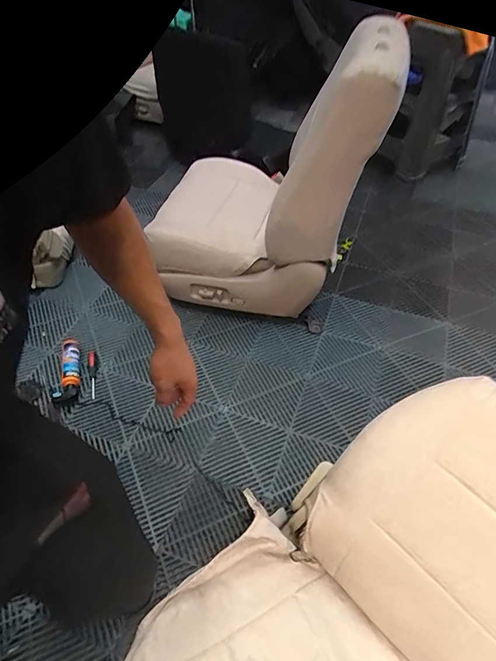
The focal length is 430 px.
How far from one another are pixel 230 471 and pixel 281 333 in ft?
1.605

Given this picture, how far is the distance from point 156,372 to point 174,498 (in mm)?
575

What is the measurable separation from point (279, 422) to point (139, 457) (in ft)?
1.268

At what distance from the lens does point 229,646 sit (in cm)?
71.5

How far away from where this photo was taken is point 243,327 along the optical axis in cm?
139.9

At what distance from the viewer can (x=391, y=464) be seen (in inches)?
30.57

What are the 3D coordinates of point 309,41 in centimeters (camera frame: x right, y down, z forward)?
(30.6, -143.8, 211.7)

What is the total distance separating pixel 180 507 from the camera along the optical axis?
1035 millimetres

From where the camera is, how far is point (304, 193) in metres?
1.121

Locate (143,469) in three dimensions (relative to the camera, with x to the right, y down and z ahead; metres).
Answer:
(-0.268, 0.356, 1.087)

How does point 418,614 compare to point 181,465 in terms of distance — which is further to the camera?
point 181,465

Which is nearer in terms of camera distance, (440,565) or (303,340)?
(440,565)

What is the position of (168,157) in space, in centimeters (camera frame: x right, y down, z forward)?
(-39.6, -86.2, 211.3)

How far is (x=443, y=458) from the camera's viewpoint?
756 mm

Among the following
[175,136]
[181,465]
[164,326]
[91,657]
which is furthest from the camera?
[175,136]

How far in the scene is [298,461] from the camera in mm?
1107

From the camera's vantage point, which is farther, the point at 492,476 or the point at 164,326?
the point at 492,476

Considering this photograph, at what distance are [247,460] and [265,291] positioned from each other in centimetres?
87.9

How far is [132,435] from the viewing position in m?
1.148

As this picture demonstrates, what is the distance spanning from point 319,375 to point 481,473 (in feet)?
1.962

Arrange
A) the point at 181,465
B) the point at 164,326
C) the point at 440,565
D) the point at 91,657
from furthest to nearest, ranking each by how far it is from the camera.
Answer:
the point at 181,465 > the point at 91,657 > the point at 440,565 > the point at 164,326

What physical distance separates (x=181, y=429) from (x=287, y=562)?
464 mm

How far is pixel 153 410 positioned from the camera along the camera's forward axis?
1192 millimetres
